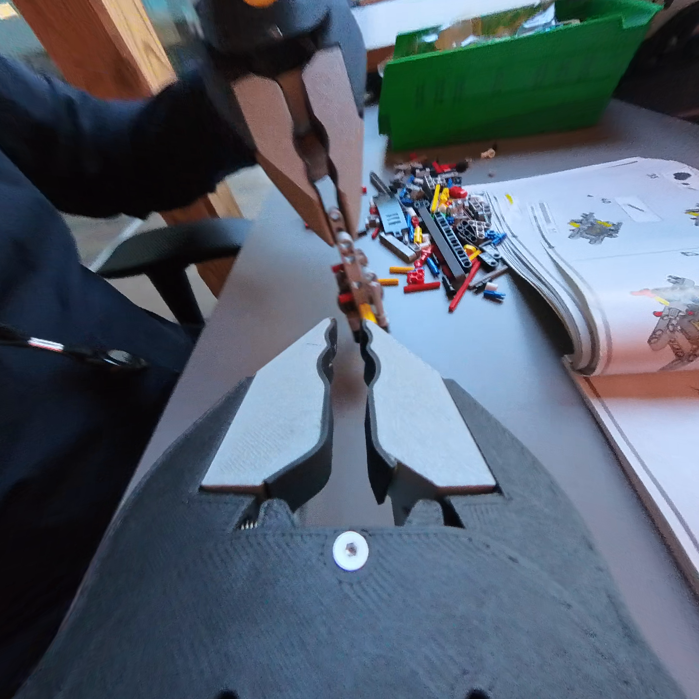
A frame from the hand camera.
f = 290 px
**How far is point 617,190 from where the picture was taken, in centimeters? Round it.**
29 centimeters

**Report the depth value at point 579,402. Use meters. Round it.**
0.17 meters

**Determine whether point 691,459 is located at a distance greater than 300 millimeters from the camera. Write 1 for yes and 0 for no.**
0

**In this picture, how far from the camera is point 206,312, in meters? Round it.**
1.36 meters

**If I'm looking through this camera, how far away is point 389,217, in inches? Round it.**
12 inches

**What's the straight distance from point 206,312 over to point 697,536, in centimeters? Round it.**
150 centimeters

